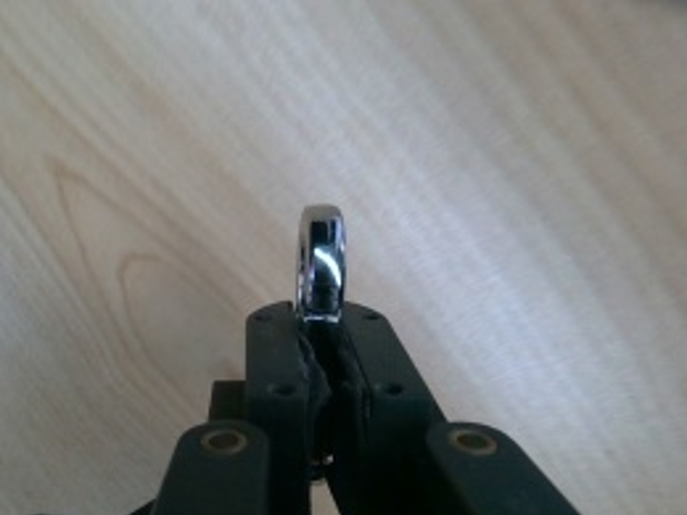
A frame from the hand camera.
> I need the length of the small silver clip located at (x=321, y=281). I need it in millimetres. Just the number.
20
